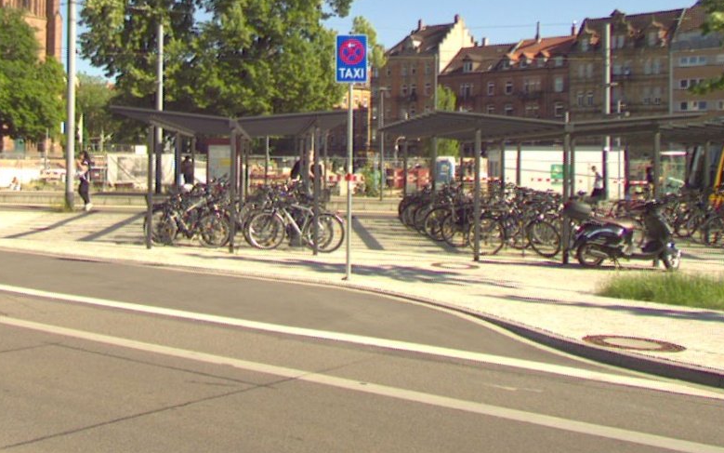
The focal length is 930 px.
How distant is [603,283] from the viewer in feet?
49.3

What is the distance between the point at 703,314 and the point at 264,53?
58329mm

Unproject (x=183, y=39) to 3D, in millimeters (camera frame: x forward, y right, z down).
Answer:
(61955, -12140, -12354)

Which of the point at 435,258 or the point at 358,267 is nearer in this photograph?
the point at 358,267

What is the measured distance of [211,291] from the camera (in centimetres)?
1133

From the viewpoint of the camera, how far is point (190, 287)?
448 inches

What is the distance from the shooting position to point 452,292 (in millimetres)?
12013

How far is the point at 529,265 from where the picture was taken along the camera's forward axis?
17.0 metres

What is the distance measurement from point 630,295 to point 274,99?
47.4 m

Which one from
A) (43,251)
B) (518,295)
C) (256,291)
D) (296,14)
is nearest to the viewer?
(256,291)

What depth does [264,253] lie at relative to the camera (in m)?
17.2

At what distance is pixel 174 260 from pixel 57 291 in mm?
3715

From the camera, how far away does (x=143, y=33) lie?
58.2 m

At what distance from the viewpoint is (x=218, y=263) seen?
14.6 m

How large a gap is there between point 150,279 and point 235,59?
49.9 metres

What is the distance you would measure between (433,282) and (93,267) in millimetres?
4873

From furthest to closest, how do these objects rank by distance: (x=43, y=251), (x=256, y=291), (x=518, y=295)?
(x=43, y=251), (x=518, y=295), (x=256, y=291)

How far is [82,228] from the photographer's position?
22.1 metres

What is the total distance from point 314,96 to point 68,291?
48067 millimetres

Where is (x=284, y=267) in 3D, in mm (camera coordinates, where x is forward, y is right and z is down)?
(14539, -1212, 619)

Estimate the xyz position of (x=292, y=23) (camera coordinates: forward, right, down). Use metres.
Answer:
(57.82, -4.38, -12.34)

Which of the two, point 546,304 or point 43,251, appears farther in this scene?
point 43,251

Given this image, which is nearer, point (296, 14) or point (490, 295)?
point (490, 295)
